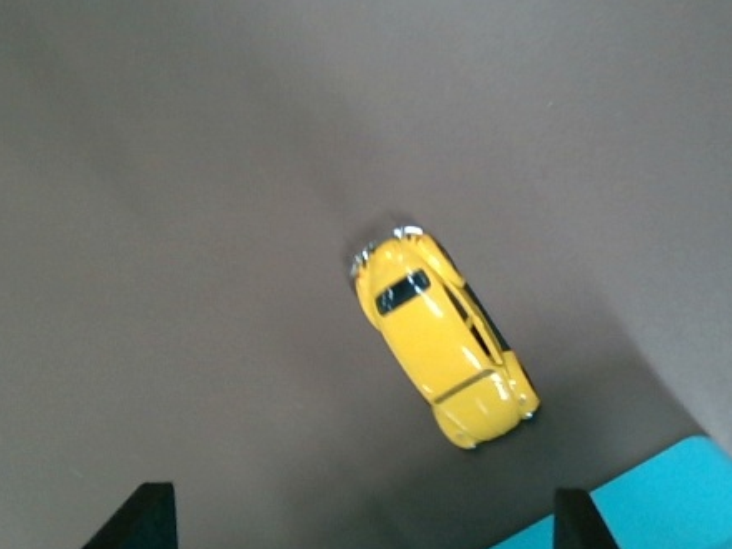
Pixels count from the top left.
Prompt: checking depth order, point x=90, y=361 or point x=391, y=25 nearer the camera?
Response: point x=391, y=25

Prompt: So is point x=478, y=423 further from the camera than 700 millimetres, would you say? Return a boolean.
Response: false

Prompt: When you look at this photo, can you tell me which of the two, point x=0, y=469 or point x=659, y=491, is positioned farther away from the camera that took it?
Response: point x=0, y=469

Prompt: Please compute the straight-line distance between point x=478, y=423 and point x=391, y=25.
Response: 185 millimetres

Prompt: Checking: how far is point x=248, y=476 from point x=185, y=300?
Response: 100 millimetres

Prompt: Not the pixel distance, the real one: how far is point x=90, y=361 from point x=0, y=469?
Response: 88 millimetres

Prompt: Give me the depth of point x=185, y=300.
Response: 332 millimetres

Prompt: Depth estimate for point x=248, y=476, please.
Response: 347 millimetres

